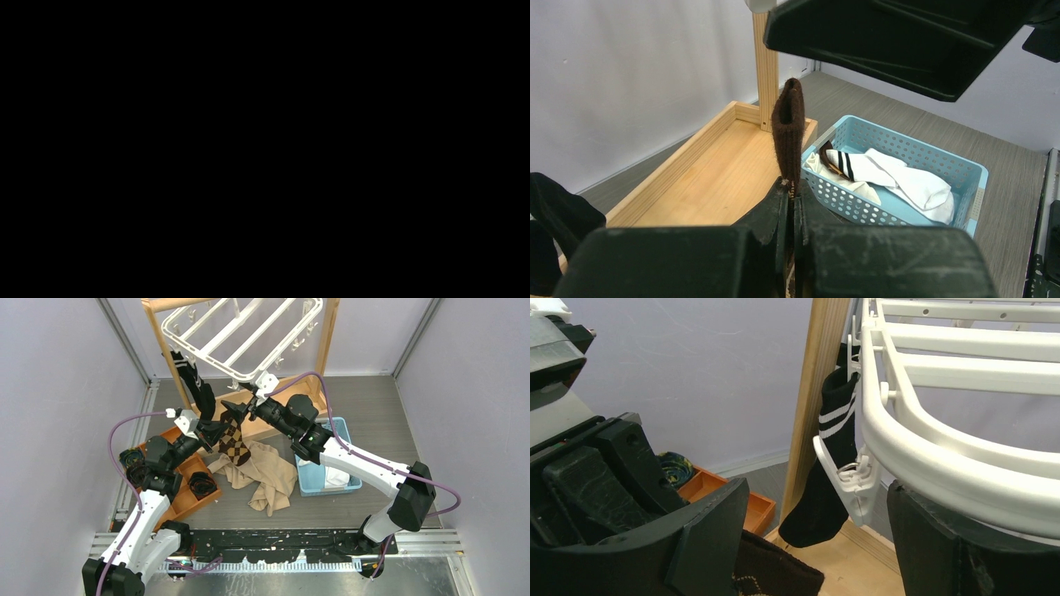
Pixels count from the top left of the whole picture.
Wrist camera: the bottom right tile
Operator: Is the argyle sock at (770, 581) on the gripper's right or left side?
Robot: left
